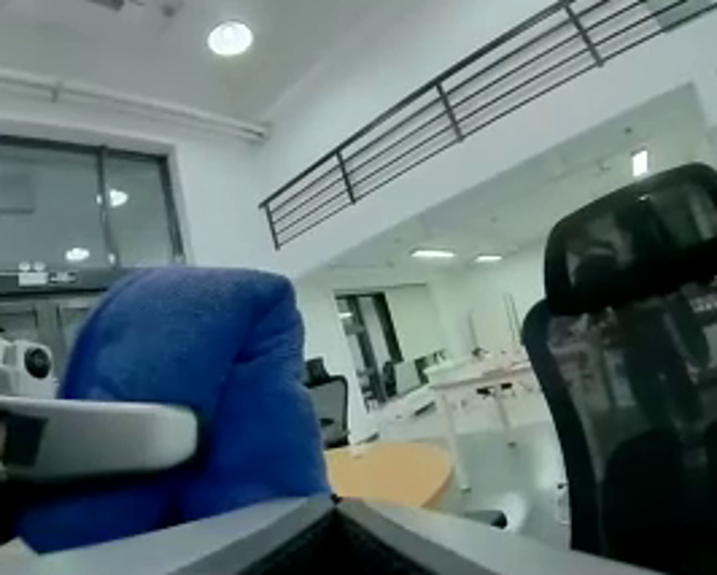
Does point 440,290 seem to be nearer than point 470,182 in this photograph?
No

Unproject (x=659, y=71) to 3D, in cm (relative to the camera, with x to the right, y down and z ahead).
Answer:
(251.7, -179.9, 275.2)

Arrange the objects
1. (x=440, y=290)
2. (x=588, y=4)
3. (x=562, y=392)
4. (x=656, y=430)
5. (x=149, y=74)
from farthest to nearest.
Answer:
(x=440, y=290), (x=149, y=74), (x=588, y=4), (x=562, y=392), (x=656, y=430)

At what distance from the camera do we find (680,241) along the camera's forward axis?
0.535 m

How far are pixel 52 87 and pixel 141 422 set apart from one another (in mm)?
5248

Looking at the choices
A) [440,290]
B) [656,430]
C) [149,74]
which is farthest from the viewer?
[440,290]

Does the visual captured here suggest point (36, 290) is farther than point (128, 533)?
Yes

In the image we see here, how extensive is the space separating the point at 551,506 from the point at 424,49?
449.6cm

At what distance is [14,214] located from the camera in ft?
11.560

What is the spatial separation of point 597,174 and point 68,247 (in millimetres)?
6039

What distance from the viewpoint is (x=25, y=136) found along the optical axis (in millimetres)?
3727

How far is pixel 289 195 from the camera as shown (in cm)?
542.1

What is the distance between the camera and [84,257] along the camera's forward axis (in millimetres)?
3999

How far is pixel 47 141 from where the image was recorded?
3.966m

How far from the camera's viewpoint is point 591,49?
3.130 m

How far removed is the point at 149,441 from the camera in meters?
0.140

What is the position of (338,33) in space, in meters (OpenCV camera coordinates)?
(-0.242, -3.266, 4.766)

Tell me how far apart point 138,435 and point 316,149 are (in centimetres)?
539.4

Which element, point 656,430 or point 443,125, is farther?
point 443,125

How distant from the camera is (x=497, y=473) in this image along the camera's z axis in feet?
9.093

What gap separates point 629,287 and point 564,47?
12.506ft

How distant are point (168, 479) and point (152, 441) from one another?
2.1 centimetres

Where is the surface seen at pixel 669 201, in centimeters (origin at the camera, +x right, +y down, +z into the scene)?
(48.0, -13.3, 53.9)
